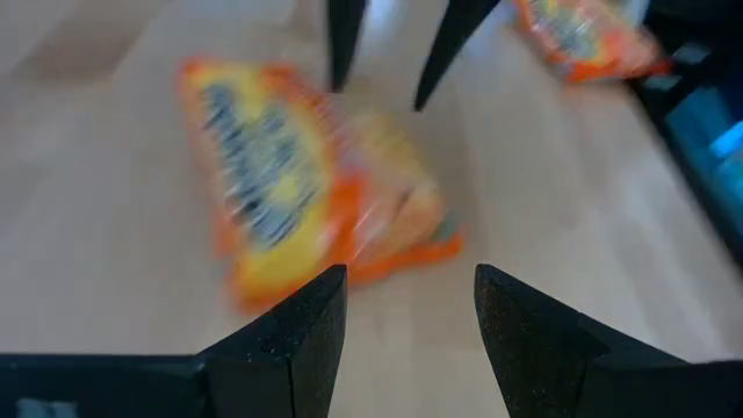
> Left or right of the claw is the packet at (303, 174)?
Should be left.
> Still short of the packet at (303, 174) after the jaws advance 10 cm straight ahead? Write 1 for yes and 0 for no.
0
